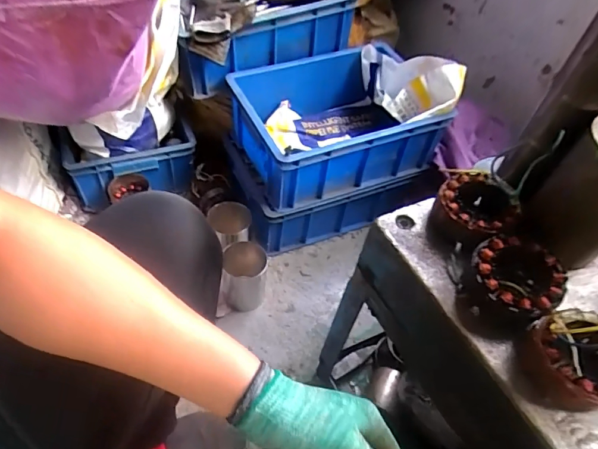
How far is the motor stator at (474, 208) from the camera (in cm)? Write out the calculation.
Opposite edges: (431, 208), (519, 208)
Actual size ≈ 9.8 cm
Apparent size = 519 − 431 = 88 px
Focal length ≈ 430 px
Depth = focal length × actual size / apparent size = 430 × 9.8 / 88 = 47.9 cm
